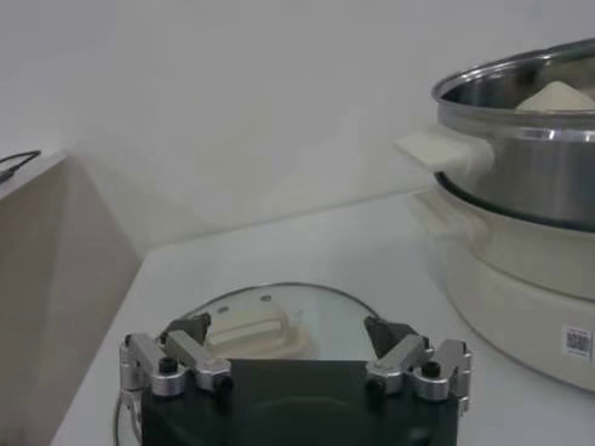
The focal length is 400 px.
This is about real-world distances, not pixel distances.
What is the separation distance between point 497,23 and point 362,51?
7.69 inches

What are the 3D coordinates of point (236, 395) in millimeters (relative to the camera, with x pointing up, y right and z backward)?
(-61, -22, -140)

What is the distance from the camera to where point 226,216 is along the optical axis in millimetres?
687

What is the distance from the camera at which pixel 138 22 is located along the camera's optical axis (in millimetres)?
550

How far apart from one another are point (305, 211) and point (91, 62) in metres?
0.405

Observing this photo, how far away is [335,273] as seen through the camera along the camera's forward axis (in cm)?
52.3

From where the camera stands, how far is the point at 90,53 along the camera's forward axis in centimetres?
56.1

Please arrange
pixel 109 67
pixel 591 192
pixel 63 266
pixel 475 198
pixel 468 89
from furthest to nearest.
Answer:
pixel 63 266 > pixel 109 67 > pixel 468 89 > pixel 475 198 > pixel 591 192

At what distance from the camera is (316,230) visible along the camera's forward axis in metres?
0.632

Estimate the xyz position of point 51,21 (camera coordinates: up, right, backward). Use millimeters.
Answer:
(285, -348, -538)

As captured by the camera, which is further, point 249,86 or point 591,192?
point 249,86

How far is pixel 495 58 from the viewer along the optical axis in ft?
2.003

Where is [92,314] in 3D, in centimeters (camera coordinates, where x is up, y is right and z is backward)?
(-17.8, -40.0, -75.0)

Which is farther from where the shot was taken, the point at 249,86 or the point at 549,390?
the point at 249,86

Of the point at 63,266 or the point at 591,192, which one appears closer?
the point at 591,192

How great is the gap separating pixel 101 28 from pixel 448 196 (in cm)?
52.3

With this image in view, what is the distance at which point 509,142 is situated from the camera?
10.43 inches

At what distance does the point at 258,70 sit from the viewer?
23.35 inches

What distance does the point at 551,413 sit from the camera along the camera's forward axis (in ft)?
1.010

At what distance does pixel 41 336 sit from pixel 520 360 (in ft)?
2.703

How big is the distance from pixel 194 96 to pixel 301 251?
28.6cm

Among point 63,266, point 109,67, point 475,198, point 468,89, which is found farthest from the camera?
point 63,266

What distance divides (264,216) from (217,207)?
83 mm
